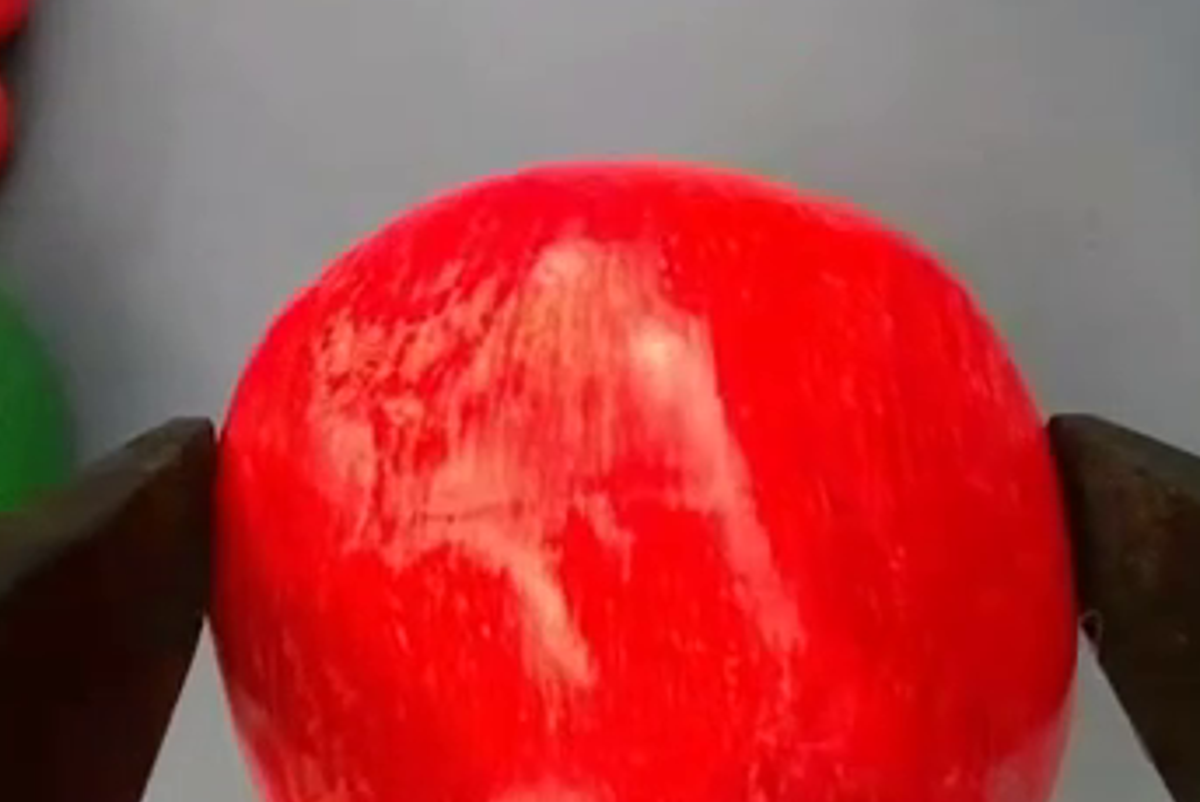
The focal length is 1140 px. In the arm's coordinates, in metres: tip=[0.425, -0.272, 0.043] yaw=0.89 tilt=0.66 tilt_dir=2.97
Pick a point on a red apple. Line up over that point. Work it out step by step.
Red apple: pixel (641, 534)
Where the gripper would land: (631, 481)
Error right in the picture ≈ 0.009 m
Error up in the picture ≈ -0.005 m
Picture right, in the arm's axes = (cos(yaw), sin(yaw)) = (cos(0.89), sin(0.89)) = (0.629, 0.777)
Picture up, in the arm's axes = (-sin(yaw), cos(yaw)) = (-0.777, 0.629)
Move = error right × picture right + error up × picture up = 0.009 × (0.629, 0.777) + (-0.005) × (-0.777, 0.629) = (0.010, 0.004) m
Target = tip + move = (0.425, -0.272) + (0.010, 0.004) = (0.435, -0.268) m
Length of the move = √(0.010² + 0.004²) = 0.011 m
Lined up before the move (within 0.02 m)? 0.011 < 0.02, so yes
